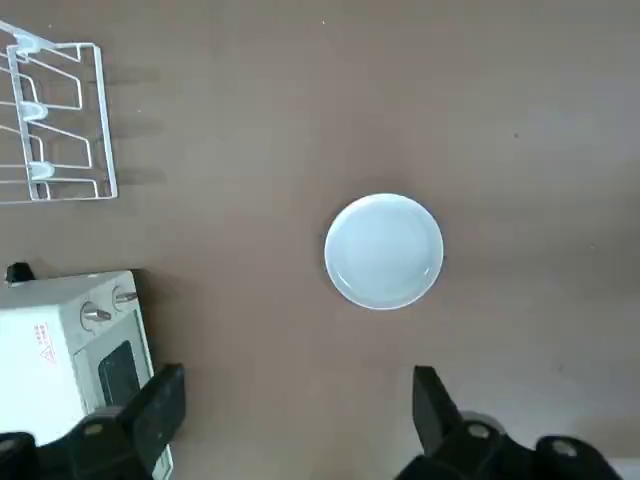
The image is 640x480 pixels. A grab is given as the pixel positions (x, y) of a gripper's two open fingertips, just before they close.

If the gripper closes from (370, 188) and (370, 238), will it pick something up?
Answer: Yes

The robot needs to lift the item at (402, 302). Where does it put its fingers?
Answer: [[378, 238], [409, 194]]

